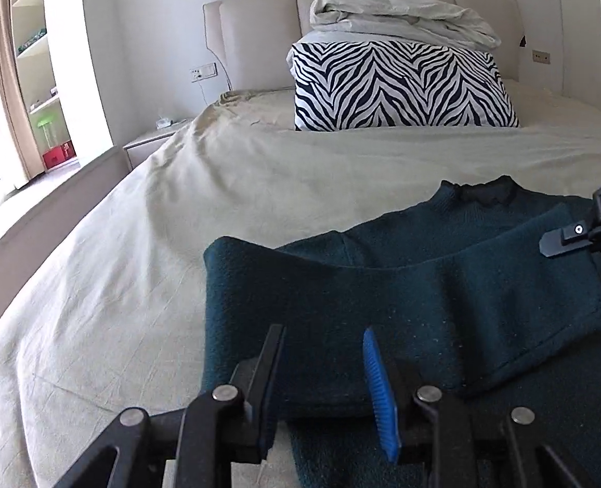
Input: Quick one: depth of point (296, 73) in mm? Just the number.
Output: 735
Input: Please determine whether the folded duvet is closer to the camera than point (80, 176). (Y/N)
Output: Y
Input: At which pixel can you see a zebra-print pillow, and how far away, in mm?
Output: (401, 88), 671 mm
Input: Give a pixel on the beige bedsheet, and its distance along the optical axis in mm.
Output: (140, 254), 341 mm
